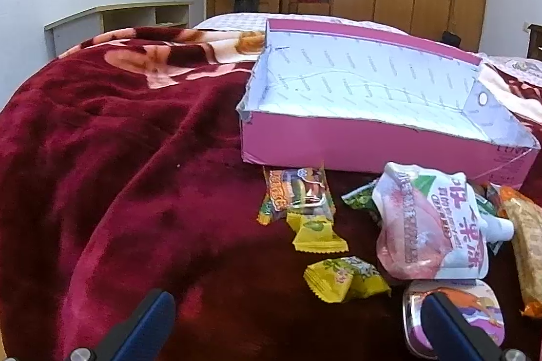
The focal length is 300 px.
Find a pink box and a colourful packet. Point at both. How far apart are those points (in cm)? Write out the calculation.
Pink box: at (339, 97), depth ≈ 34.4 cm
Colourful packet: at (345, 279), depth ≈ 14.6 cm
Offset in the image plane ≈ 17.2 cm
Depth offset = 34.4 - 14.6 = 19.8 cm
Straight-line distance = √(offset in the image plane² + depth offset²) = √(17.2² + 19.8²) = 26.2 cm
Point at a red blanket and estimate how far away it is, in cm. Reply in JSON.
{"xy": [112, 184], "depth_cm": 20.8}
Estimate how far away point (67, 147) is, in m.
0.22
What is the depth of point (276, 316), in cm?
14.5
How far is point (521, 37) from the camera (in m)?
1.68
